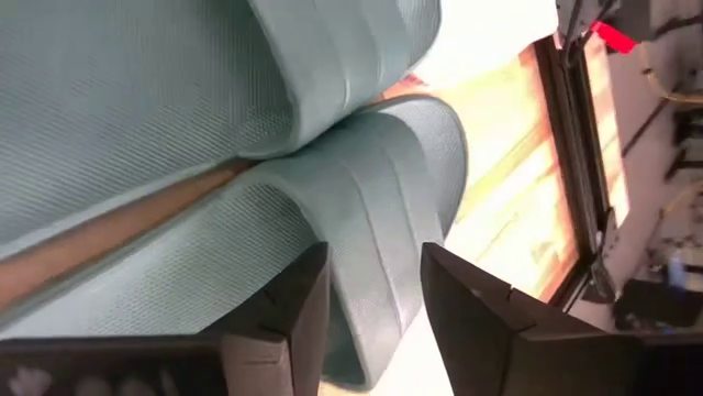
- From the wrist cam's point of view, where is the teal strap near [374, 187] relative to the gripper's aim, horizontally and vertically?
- 1 mm left and 11 mm up in the gripper frame.
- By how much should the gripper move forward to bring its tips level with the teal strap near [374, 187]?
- About 33 mm, forward only.
